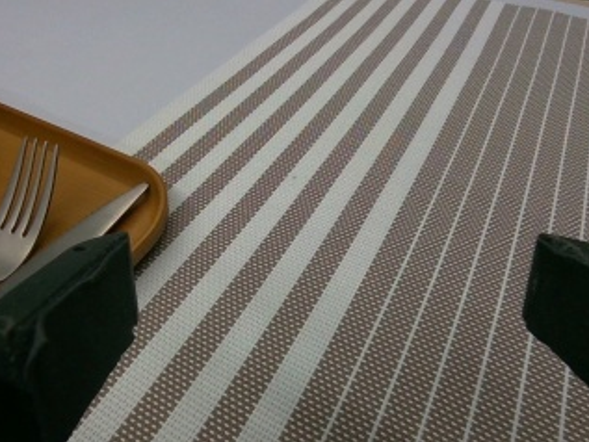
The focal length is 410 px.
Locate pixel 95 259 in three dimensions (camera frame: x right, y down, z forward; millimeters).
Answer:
(-37, 7, 74)

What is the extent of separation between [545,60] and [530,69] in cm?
2.0

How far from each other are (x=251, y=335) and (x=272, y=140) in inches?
4.37

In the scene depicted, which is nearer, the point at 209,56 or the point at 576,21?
the point at 209,56

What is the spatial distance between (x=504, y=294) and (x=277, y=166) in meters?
0.116

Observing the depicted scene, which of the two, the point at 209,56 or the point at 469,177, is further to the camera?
the point at 209,56

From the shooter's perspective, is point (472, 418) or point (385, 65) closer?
point (472, 418)

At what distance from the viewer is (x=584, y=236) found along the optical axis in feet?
0.577

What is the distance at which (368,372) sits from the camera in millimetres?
138

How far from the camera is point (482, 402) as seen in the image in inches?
5.16

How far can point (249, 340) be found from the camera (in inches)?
5.70

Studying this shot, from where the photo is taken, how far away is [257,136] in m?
0.220

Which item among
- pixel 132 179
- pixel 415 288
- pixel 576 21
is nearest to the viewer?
pixel 415 288

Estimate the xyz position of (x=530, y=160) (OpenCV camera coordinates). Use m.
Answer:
(0.121, -0.031, 0.207)

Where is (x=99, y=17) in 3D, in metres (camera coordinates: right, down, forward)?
(-0.160, -0.167, 0.329)

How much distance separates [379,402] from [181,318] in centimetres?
7.6

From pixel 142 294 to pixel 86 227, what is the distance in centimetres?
3.9

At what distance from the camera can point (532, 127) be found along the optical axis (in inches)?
8.86

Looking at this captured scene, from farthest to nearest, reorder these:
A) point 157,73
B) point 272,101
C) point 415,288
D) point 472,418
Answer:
point 157,73 → point 272,101 → point 415,288 → point 472,418

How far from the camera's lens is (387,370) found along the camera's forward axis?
0.452 feet

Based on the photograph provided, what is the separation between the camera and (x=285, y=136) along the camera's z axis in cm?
22.0

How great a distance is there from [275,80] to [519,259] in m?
0.175

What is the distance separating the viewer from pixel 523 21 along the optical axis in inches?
12.42
